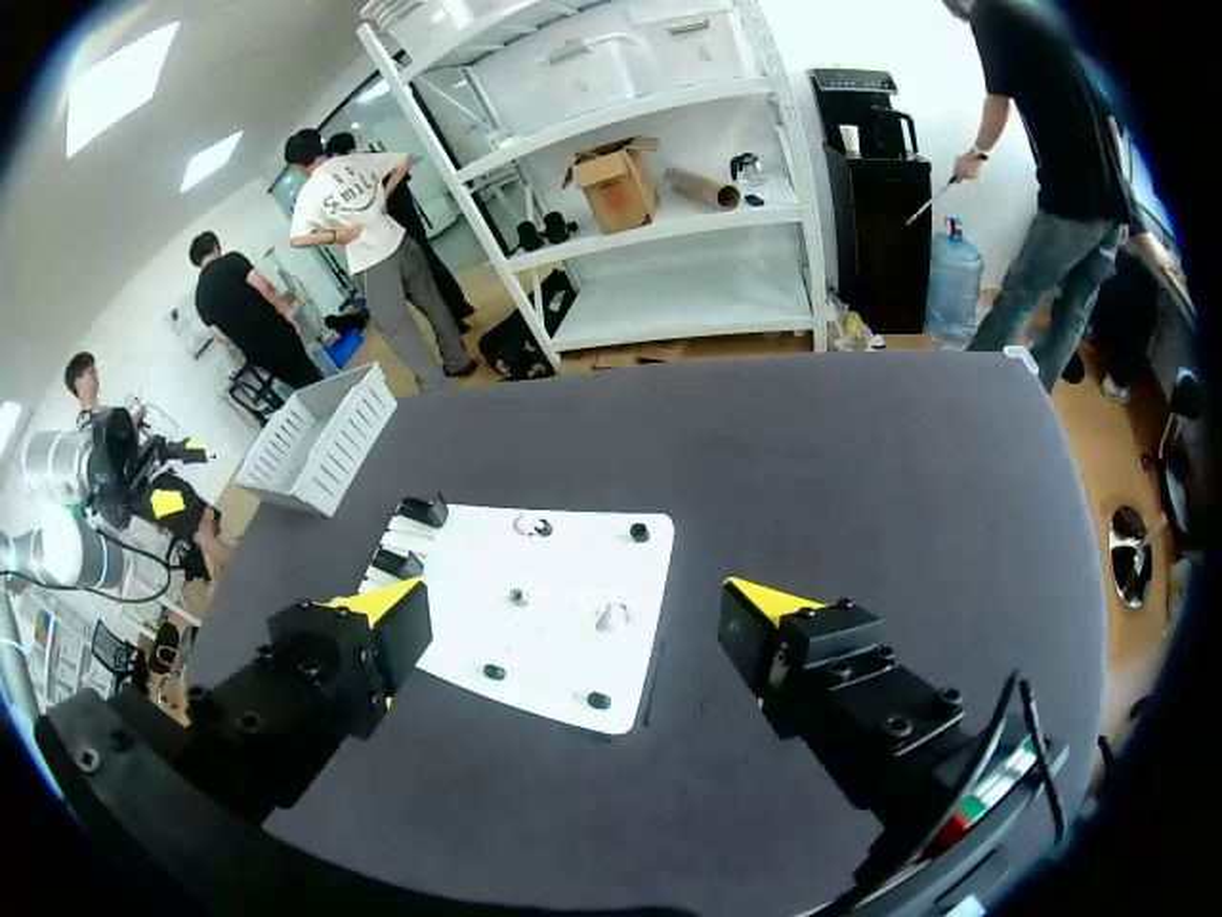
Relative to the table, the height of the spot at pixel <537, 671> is 0 cm.
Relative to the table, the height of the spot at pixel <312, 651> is 21 cm.
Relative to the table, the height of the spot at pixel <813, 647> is 18 cm.
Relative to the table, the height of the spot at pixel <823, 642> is 17 cm.
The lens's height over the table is 26 cm.
